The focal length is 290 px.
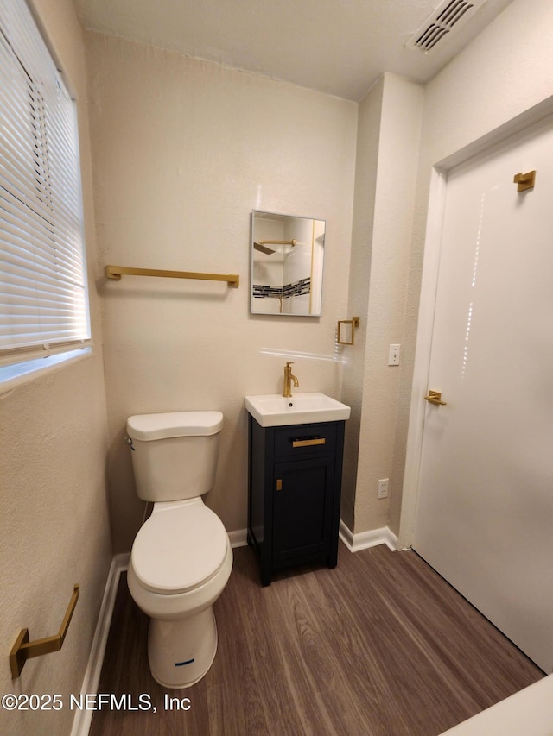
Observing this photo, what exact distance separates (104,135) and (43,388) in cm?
122

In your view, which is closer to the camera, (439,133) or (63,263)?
(63,263)

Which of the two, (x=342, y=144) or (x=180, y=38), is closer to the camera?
(x=180, y=38)

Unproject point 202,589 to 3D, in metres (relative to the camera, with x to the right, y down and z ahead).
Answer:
(-0.25, 0.74, 0.96)

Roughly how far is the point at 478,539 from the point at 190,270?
1.86m

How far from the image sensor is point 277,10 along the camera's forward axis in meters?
1.14

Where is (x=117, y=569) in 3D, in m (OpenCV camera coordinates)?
(-0.83, 1.05, 1.52)

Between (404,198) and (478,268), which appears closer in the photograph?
(478,268)

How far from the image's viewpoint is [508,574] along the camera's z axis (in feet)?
3.93

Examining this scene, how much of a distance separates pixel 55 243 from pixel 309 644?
1.76 m

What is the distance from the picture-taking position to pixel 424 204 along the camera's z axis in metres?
1.48

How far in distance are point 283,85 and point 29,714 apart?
241 centimetres

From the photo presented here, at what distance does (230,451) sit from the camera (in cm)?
165

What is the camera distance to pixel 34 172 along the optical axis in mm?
783

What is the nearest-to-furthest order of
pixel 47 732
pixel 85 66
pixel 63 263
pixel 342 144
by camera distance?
pixel 47 732, pixel 63 263, pixel 85 66, pixel 342 144

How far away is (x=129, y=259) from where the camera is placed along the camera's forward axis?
1369 mm

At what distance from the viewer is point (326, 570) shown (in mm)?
1562

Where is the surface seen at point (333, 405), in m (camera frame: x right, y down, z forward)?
(0.31, 0.20, 1.57)

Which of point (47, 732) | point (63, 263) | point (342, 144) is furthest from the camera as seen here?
point (342, 144)

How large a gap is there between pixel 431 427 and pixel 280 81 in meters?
1.97

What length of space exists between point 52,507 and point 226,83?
1898 mm

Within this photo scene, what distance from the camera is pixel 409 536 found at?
170cm

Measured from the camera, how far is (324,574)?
5.05ft
